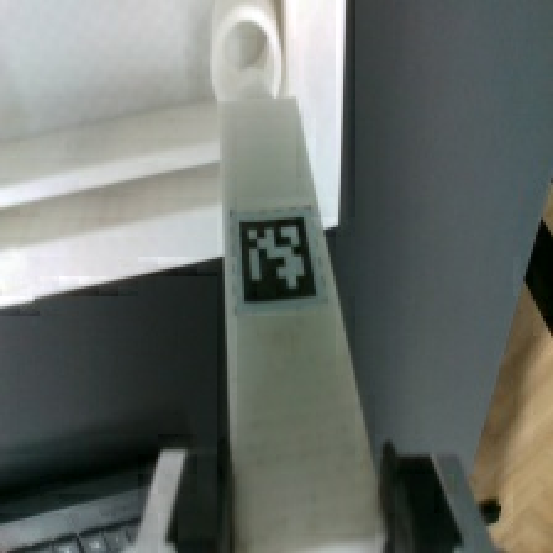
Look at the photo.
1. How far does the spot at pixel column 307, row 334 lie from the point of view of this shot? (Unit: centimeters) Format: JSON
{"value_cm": 9.0}
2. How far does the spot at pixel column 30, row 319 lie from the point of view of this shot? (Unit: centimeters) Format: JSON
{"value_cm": 26.1}
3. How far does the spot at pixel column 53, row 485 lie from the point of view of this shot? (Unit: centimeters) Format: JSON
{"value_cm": 32.6}
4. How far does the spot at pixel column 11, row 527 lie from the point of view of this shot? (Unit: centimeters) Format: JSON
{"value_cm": 31.6}
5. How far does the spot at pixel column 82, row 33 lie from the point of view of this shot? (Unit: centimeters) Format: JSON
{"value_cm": 19.4}
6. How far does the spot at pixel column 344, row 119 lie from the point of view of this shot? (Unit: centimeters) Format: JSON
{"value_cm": 23.3}
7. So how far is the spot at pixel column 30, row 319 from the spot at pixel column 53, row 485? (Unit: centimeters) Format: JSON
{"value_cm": 10.7}
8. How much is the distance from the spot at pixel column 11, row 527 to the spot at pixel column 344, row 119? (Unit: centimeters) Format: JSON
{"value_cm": 31.8}
